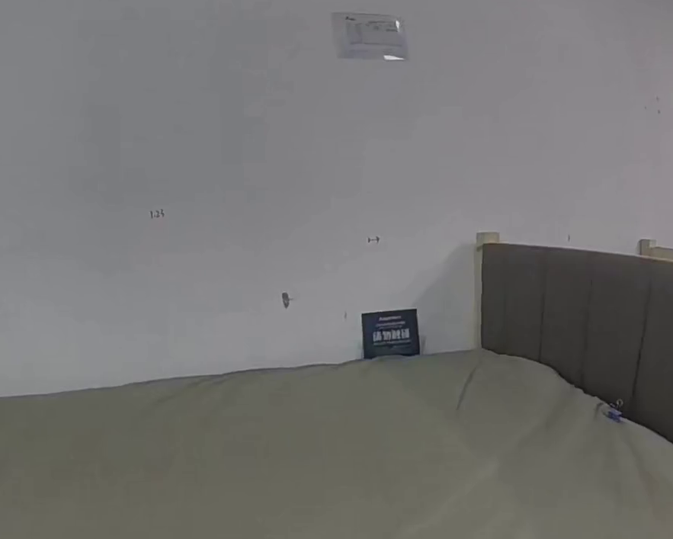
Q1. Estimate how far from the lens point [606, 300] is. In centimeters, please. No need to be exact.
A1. approximately 74 cm

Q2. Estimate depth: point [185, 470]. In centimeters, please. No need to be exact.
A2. approximately 59 cm

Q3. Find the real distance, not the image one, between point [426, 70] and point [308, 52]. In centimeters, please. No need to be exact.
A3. approximately 36 cm

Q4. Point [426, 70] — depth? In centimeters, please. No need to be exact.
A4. approximately 127 cm

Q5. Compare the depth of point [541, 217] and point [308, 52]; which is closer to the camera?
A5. point [308, 52]

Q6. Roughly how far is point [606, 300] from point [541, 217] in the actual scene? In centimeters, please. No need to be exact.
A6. approximately 70 cm

